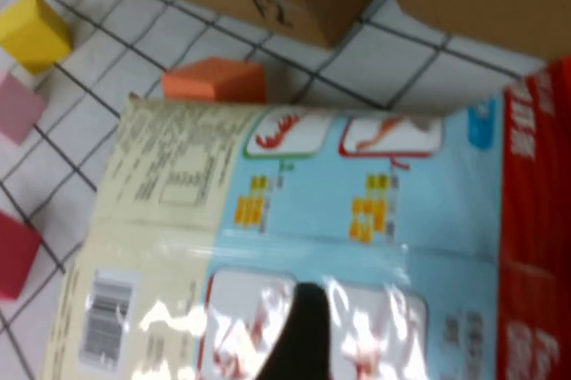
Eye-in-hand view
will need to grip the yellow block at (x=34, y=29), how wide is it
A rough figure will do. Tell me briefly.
The yellow block at (x=34, y=29) has a width of 5 centimeters.
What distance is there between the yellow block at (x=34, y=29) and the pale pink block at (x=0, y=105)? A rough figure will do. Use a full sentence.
Measured in 3D, the distance from the yellow block at (x=34, y=29) to the pale pink block at (x=0, y=105) is 6 centimeters.
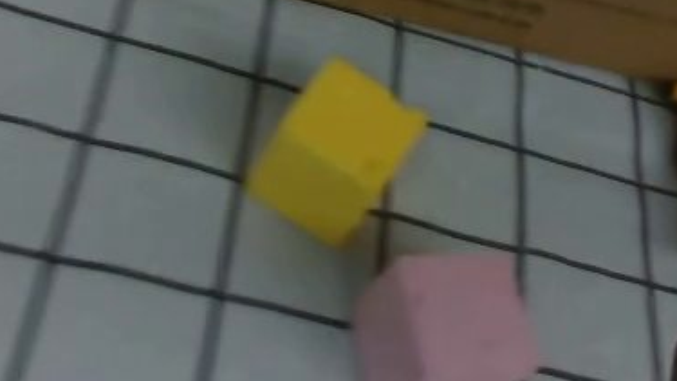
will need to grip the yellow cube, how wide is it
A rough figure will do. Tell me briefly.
The yellow cube has a width of 4 centimeters.
